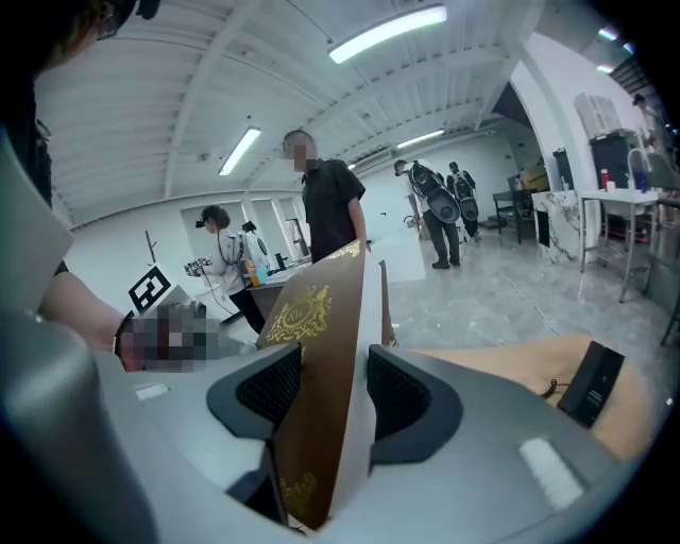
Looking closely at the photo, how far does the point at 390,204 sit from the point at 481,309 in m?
4.294

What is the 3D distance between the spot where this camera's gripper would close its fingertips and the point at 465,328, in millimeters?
1390

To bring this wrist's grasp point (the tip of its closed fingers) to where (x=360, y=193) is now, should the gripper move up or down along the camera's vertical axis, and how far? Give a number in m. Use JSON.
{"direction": "up", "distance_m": 0.461}

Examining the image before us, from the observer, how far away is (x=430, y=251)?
3095 mm

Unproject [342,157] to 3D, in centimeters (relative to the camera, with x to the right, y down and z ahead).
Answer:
(13.5, -293.7, 378.9)

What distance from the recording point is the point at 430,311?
1362 millimetres

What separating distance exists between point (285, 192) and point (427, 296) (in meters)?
4.969

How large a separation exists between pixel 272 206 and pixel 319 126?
296.1 centimetres

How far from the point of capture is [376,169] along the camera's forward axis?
4.401 metres

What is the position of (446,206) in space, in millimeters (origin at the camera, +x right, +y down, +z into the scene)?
(1375, -773, 1725)

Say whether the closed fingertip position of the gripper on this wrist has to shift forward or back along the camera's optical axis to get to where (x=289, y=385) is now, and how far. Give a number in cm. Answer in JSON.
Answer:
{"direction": "back", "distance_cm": 3.0}

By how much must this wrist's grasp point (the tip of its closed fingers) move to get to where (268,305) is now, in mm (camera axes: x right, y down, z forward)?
(-518, 231, 1039)

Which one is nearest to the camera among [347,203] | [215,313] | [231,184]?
[347,203]

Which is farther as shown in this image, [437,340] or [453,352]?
[437,340]

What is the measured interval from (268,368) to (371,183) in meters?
5.500

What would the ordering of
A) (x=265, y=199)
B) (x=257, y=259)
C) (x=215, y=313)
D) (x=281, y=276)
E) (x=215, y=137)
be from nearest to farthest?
(x=281, y=276) < (x=257, y=259) < (x=215, y=137) < (x=215, y=313) < (x=265, y=199)

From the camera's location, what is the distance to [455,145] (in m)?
3.103

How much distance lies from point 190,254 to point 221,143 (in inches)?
84.20

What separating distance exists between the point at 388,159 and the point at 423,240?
256.2cm

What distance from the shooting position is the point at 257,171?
3127 millimetres

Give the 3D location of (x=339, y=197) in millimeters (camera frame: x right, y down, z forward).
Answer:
(10, -392, 845)

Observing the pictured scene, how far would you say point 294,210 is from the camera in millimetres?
5181

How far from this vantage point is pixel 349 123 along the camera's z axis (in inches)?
97.14

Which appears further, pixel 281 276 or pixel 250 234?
pixel 250 234

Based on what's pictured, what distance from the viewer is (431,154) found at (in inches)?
139.54

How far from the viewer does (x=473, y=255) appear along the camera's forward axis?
2117 mm

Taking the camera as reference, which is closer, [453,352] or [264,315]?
[453,352]
